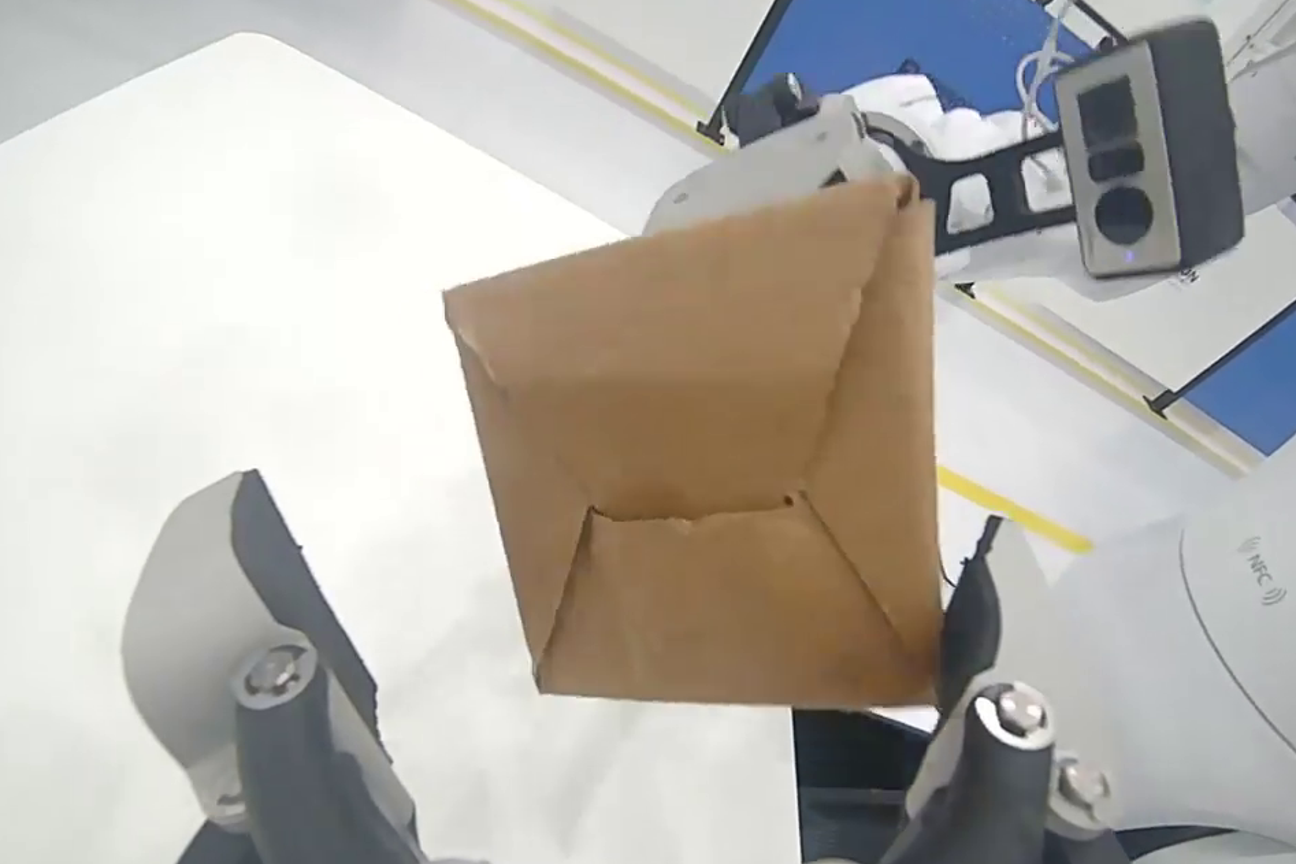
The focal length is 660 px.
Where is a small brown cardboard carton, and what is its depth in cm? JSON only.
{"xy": [706, 415], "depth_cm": 11.0}
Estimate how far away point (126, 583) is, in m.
0.282
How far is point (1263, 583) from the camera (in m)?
0.311
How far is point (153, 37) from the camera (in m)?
1.536
